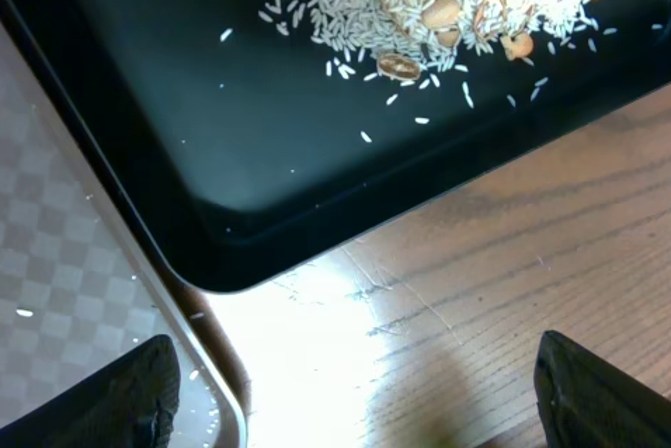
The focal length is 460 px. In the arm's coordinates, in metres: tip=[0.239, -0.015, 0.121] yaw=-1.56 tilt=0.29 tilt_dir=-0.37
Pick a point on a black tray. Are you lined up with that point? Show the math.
Black tray: pixel (244, 176)
Where the gripper would land: (323, 254)
Error right in the picture ≈ -0.036 m
Error up in the picture ≈ 0.029 m
Picture right, in the arm's axes = (cos(yaw), sin(yaw)) = (cos(-1.56), sin(-1.56)) = (0.011, -1.000)
Picture up, in the arm's axes = (-sin(yaw), cos(yaw)) = (1.000, 0.011)
Move = error right × picture right + error up × picture up = -0.036 × (0.011, -1.000) + 0.029 × (1.000, 0.011) = (0.029, 0.036) m
Goal = tip + move = (0.239, -0.015) + (0.029, 0.036) = (0.268, 0.021) m
Distance to move = √(0.029² + 0.036²) = 0.046 m
Lined up (within 0.02 m)? 0.046 ≥ 0.02, so no
